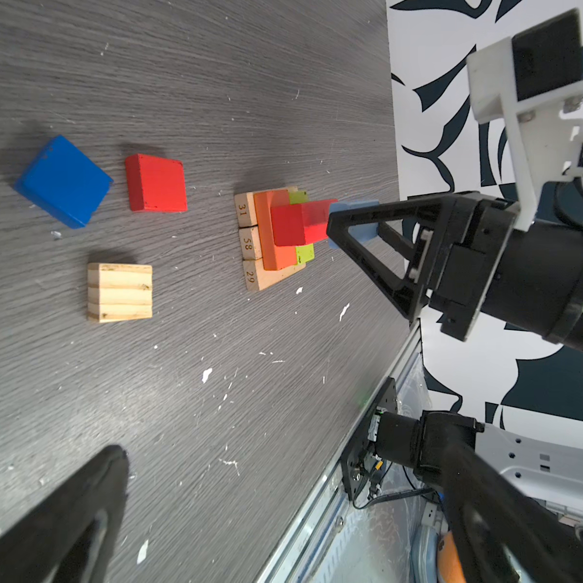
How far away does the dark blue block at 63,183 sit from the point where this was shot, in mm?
153 mm.

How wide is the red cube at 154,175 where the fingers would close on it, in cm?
3.2 cm.

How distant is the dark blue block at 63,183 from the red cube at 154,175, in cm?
4.9 cm.

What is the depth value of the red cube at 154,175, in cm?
19.1 cm.

